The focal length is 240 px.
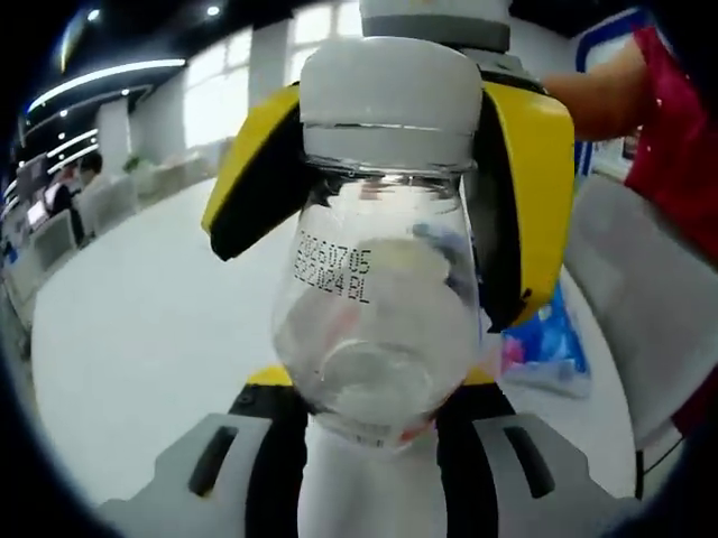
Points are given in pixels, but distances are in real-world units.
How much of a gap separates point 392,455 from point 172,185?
11.576 feet

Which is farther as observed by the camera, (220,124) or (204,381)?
(220,124)

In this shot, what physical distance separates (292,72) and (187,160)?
1668 millimetres

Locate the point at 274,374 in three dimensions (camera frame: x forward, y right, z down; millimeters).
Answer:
(89, -41, 48)

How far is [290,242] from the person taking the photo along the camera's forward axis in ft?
1.125

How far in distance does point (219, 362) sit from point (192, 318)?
0.243ft

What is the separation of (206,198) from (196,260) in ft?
1.314

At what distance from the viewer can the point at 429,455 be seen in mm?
111

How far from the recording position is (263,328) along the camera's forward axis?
0.199 metres

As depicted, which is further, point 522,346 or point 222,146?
point 222,146

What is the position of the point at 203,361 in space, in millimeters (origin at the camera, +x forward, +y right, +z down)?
(157, -143, 85)

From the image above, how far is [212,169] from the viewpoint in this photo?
207.0 centimetres

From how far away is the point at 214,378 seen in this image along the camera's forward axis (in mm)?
146

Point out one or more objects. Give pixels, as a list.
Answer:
- clear bottle (376, 336)

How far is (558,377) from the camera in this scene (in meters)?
0.127

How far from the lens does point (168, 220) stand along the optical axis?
0.440m

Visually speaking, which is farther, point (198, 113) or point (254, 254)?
point (198, 113)

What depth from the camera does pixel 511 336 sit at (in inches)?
7.20
